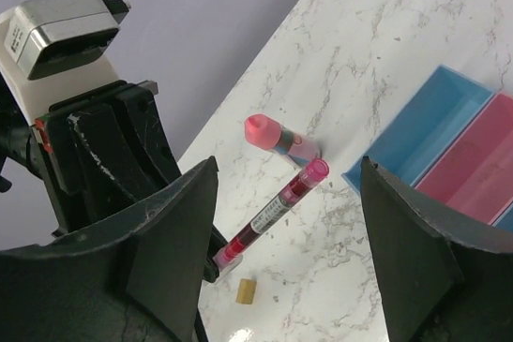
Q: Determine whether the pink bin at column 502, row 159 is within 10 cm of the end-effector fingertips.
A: No.
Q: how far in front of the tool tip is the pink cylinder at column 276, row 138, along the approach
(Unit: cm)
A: 21.2 cm.
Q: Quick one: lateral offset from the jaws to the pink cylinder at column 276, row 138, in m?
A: Left: 0.018 m.
